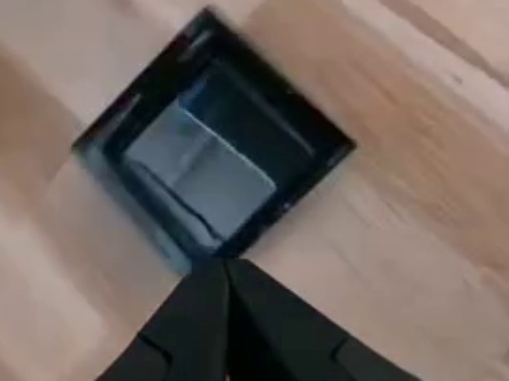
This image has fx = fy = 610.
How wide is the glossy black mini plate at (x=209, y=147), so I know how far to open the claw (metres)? 0.065
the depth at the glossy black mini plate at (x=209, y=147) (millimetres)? 193
